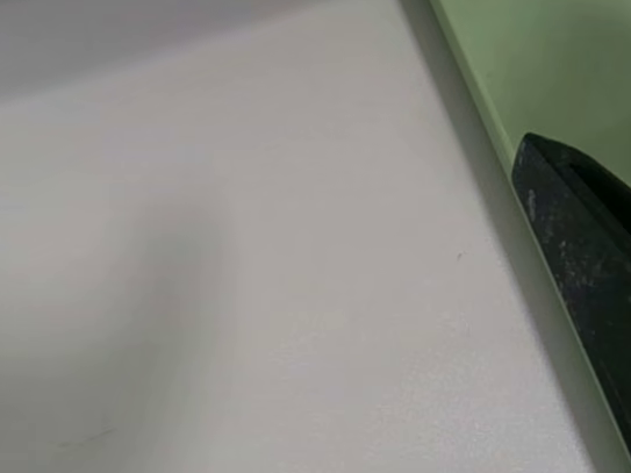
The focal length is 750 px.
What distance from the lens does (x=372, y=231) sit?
25.4cm

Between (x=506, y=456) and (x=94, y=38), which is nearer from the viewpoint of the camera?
(x=506, y=456)

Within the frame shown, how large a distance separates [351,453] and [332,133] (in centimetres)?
10.4

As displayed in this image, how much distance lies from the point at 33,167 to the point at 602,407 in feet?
0.643

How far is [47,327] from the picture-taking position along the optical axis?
0.236 m

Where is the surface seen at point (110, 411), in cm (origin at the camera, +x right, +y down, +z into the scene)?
(-6.4, 5.5, 23.1)

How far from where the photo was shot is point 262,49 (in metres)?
0.269

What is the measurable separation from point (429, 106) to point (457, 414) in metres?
0.102

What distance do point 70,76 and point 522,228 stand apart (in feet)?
0.537

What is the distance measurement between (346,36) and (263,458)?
0.148m

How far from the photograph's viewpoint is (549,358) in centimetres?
24.8

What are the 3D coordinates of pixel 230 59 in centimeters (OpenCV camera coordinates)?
(-3.1, -6.4, 26.7)

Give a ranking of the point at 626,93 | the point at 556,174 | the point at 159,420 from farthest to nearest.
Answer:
the point at 626,93, the point at 159,420, the point at 556,174

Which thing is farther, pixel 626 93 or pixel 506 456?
pixel 626 93

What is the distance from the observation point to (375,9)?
27.7 centimetres

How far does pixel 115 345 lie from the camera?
23.6cm

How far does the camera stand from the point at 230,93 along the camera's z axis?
10.37 inches

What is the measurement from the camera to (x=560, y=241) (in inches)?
4.61

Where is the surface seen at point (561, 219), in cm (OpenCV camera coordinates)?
(3.5, -0.3, 11.6)

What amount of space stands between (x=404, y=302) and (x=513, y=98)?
0.267 ft

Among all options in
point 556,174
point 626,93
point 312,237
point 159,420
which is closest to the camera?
point 556,174

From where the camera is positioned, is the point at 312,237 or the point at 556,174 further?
the point at 312,237

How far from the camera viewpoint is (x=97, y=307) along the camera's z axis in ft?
0.783
